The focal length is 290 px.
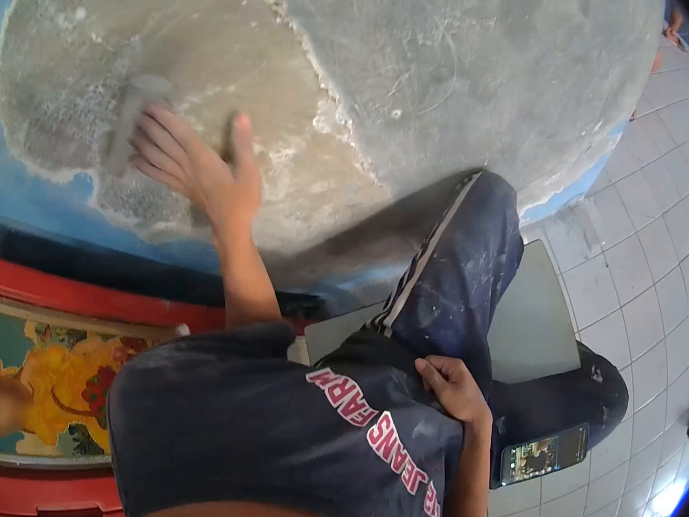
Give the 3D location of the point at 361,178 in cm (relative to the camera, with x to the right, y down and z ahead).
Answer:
(2.5, -11.7, 40.9)

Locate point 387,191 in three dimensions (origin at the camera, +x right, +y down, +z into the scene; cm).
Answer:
(7.3, -11.1, 46.5)

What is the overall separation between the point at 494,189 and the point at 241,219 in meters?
0.38

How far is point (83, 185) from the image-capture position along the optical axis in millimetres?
226

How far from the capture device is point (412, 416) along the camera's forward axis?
282mm

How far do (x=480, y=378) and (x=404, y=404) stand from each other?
0.600 ft

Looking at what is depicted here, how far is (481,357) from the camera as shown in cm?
39.2

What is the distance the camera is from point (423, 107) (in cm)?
29.2

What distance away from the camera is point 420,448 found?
0.887 ft

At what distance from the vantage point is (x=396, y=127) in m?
0.32

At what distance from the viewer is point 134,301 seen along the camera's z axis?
38.8 centimetres

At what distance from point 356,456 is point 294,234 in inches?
15.81

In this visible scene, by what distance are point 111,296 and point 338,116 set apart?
1.579 ft

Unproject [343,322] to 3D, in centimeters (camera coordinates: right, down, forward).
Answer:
(-0.2, 14.8, 65.0)

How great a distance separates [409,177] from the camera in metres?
0.44

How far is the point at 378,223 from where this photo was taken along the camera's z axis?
0.58 metres
